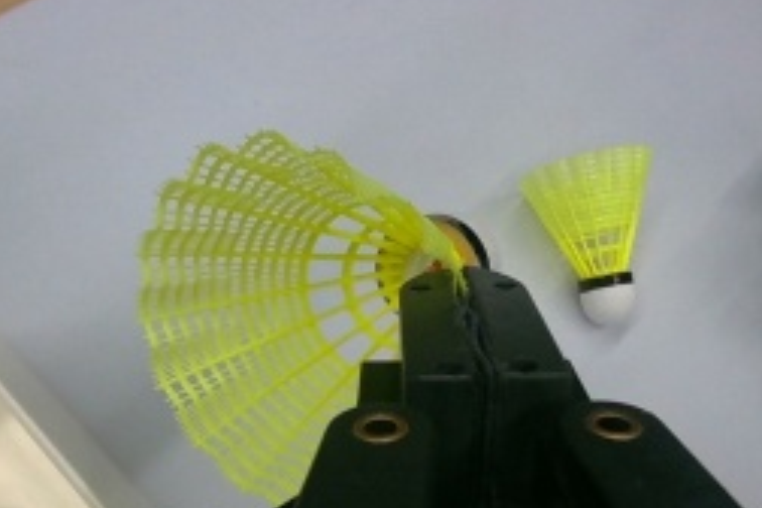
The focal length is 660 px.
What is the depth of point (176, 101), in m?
0.34
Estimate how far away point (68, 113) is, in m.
0.33
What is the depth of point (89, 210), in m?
0.31
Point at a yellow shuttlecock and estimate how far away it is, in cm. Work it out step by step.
Pixel: (582, 192)
Opposite edges: (581, 154), (622, 318)
Size in pixels = √((622 − 581)² + (318 − 154)²) = 169 px
Real size ≈ 8.0 cm
Distance = focal length × real size / size in pixels = 660 × 8.0 / 169 = 31.2 cm
